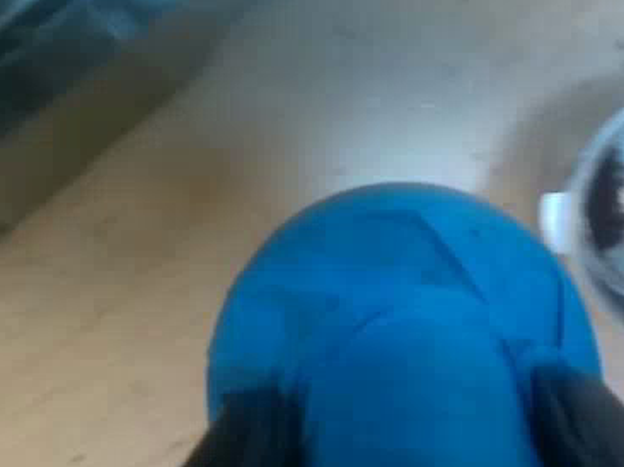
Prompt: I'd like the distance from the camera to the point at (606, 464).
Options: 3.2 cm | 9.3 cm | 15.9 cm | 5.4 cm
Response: 9.3 cm

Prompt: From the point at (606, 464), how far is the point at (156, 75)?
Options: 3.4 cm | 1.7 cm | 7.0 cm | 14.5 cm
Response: 14.5 cm

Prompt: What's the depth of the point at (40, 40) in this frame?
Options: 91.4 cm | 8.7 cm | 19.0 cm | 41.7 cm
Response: 19.0 cm

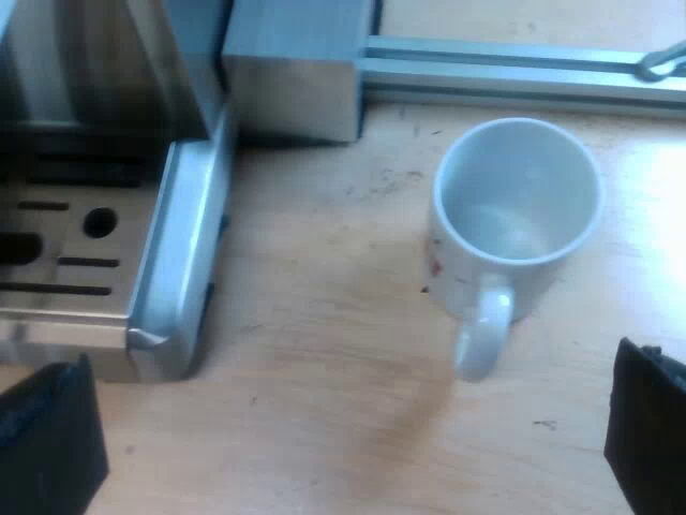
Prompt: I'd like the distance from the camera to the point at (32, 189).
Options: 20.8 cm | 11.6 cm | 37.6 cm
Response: 37.6 cm

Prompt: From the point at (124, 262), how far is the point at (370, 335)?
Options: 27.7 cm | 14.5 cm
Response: 14.5 cm

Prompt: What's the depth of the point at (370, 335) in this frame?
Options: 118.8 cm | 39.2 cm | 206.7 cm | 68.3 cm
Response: 39.2 cm

